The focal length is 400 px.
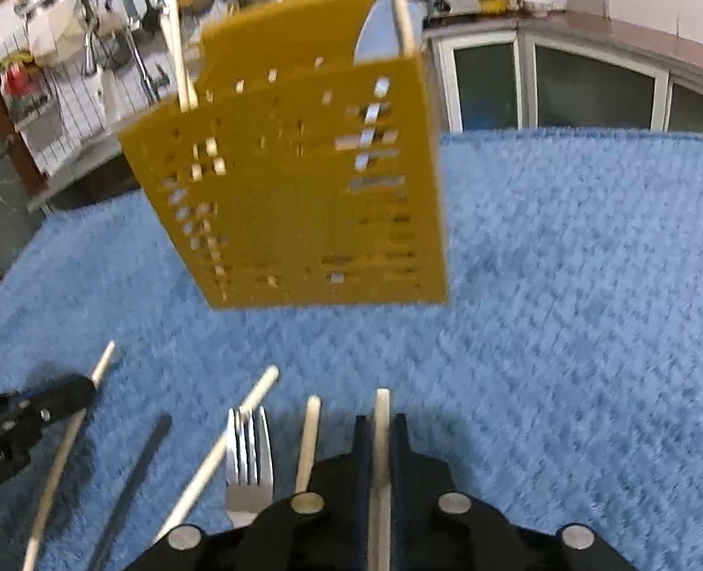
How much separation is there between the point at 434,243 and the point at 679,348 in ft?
0.46

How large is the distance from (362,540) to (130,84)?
62.84 inches

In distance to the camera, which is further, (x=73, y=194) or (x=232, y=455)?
(x=73, y=194)

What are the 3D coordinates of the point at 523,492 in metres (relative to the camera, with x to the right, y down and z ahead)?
(0.066, 0.079, 0.129)

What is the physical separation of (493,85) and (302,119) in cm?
122.8

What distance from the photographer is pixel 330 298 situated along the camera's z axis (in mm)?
225

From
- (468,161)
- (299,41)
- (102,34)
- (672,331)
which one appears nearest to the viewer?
(672,331)

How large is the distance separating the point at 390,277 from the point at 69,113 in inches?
62.80

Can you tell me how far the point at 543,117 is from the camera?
1162 millimetres

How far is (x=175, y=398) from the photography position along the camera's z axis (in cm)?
20.4

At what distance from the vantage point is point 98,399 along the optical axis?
0.717 feet

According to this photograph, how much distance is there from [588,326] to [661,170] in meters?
0.21

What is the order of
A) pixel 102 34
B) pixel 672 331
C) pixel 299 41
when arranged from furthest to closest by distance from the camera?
1. pixel 102 34
2. pixel 299 41
3. pixel 672 331

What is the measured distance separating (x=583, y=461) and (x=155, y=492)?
19.9 centimetres

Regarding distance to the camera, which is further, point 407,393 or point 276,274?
point 276,274

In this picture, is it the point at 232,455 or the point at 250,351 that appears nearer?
the point at 232,455

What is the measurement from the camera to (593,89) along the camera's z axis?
2.914 feet

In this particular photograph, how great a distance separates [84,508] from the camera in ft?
0.53

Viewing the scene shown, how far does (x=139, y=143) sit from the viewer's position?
17.1cm

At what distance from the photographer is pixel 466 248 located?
23.9 cm

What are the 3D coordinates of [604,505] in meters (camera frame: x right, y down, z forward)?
(0.097, 0.083, 0.114)

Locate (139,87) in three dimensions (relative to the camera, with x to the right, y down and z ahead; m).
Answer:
(-0.791, -0.746, 1.203)

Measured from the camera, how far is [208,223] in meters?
0.20
